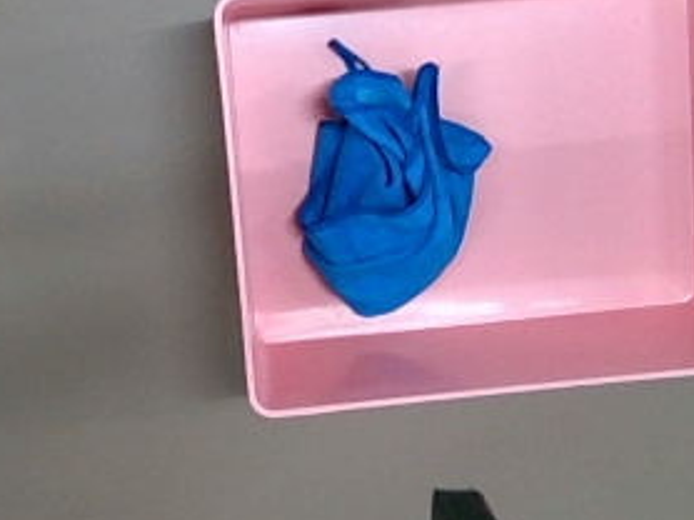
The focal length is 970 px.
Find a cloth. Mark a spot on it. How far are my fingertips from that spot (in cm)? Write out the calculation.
Where the fingertips would meet: at (147, 511), depth ≈ 16.4 cm
Cloth: at (385, 211), depth ≈ 59.5 cm
Forward = object depth − fingertip depth = 59.5 − 16.4 = 43.1 cm
Right of the fingertips ≈ 11.8 cm
Down from the fingertips ≈ -2.8 cm
Distance = √(forward² + right² + down²) = √(43.1² + 11.8² + (-2.8)²) = 44.8 cm
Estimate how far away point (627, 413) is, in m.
0.65
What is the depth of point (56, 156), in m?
0.62
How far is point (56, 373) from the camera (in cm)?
64.3
